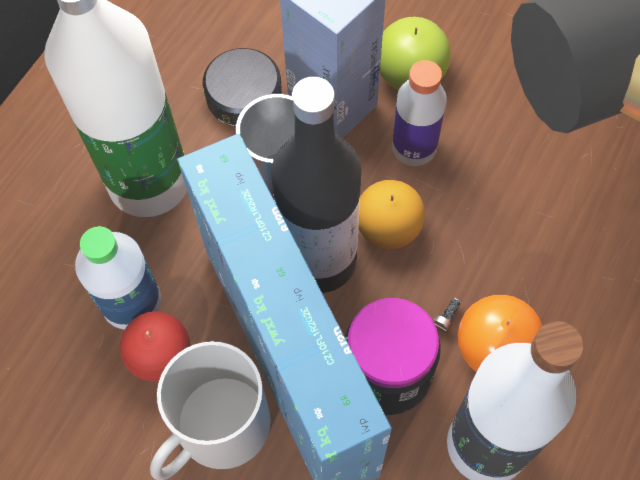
How far away does the can seen at x=239, y=82 sit from the point where this was shot?

38.9in.

From where this photo was taken, how far away is the box seen at x=285, y=316?

27.7in.

Let me know the depth of the bottle seen at x=419, y=115.

35.2in.

please estimate depth for the point at x=147, y=188

35.7in.

